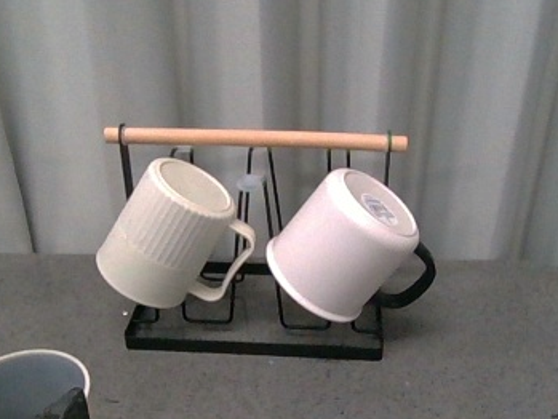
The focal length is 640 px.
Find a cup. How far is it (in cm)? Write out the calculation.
Location: (178, 213)
Edge pixels: (142, 304), (217, 181)
Apparent span = sqrt((217 - 142)^2 + (304 - 181)^2) = 144 px
Physical span ≈ 11.6 cm
Distance from the camera = focal length * physical span / apparent span = 640 * 11.6 / 144 = 51.6 cm
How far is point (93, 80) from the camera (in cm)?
60.4
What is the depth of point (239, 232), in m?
0.508
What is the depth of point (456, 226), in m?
0.711
